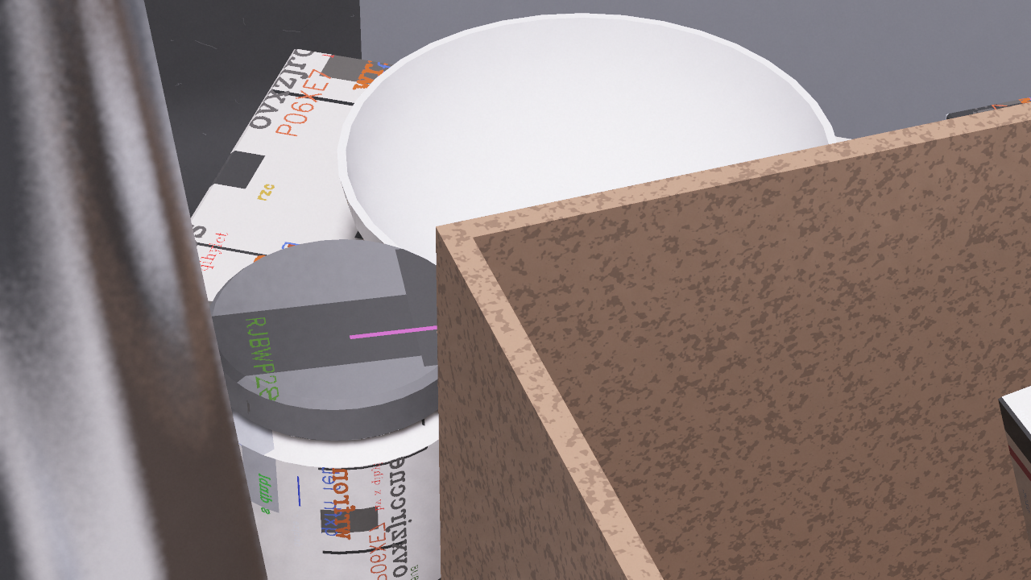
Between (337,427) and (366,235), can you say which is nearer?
(337,427)

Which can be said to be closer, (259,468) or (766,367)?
(766,367)

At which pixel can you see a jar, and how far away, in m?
[337, 408], 0.725 m

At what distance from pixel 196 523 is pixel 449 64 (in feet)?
1.625

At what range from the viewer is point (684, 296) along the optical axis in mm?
668

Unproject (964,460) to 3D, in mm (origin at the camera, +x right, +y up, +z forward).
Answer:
(123, -47, 741)

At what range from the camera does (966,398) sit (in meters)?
0.726

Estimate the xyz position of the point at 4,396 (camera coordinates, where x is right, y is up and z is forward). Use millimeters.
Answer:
(-91, -19, 483)

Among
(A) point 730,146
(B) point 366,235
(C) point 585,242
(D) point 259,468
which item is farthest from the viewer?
(A) point 730,146

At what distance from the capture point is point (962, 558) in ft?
2.517

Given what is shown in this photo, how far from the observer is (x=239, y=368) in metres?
0.735

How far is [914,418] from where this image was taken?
72.4cm

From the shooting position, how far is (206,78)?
93.68 inches

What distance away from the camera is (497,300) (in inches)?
24.20

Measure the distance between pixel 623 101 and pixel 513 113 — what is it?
4.1cm

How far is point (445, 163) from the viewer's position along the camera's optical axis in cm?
99.3

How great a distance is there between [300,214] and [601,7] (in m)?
0.229

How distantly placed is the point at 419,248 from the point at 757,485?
0.895ft
